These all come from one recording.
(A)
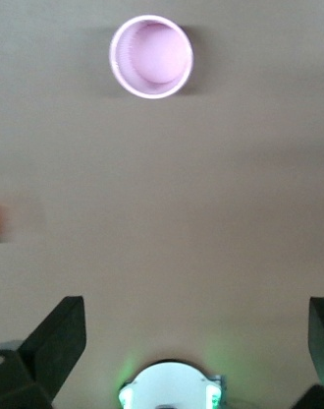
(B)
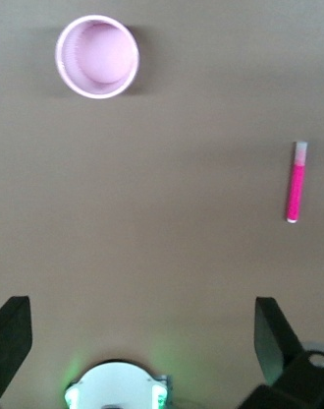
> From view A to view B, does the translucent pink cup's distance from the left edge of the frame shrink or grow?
shrink
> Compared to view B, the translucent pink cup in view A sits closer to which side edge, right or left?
right
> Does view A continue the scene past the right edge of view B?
no
